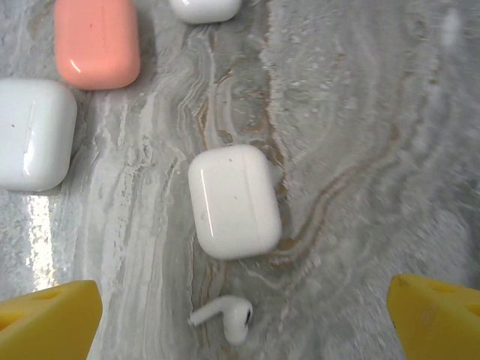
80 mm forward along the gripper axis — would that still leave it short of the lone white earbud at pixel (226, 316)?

No.

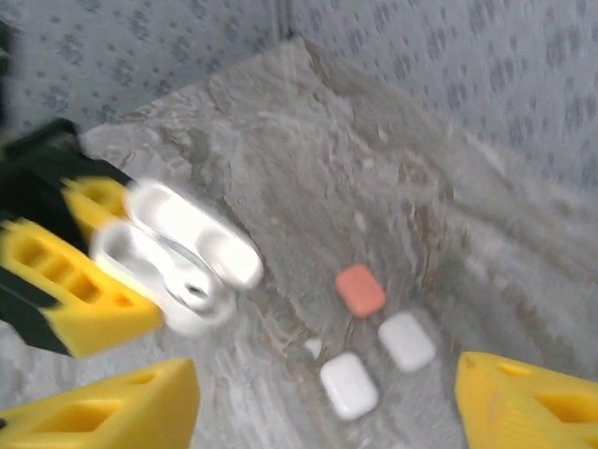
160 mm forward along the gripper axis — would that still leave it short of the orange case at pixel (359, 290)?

Yes.

